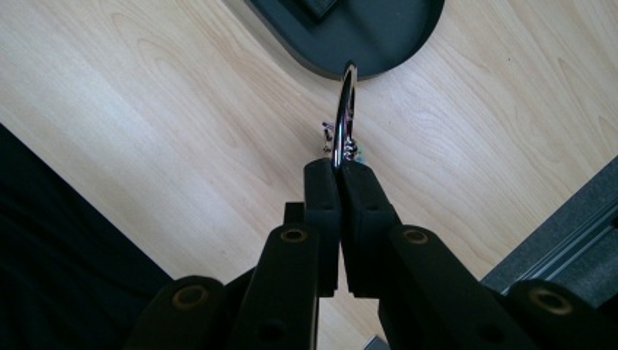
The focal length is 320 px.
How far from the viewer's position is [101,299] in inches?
12.29

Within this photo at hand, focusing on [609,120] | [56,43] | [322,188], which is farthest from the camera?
[609,120]

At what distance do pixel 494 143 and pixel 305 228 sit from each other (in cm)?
30.8

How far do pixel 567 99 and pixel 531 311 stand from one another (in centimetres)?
36.0

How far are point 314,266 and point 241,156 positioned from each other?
0.24 meters

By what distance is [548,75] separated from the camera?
312 millimetres

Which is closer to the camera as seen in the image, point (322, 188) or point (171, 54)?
point (322, 188)

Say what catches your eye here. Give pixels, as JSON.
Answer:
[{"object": "ring", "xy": [346, 110]}]

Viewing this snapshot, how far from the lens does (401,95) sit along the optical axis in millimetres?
302

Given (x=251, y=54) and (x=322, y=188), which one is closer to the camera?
(x=322, y=188)

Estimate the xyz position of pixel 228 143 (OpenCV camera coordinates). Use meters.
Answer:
(-0.074, -0.030, 0.294)

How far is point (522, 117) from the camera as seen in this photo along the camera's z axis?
316 millimetres

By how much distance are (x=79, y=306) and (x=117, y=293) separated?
40 mm

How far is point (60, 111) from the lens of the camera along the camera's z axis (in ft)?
0.92

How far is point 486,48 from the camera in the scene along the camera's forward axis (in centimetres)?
30.3

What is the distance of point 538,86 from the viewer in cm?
31.3

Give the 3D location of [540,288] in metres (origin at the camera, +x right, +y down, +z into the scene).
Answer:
(0.044, 0.021, 0.059)

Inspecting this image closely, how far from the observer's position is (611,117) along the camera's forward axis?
12.76 inches
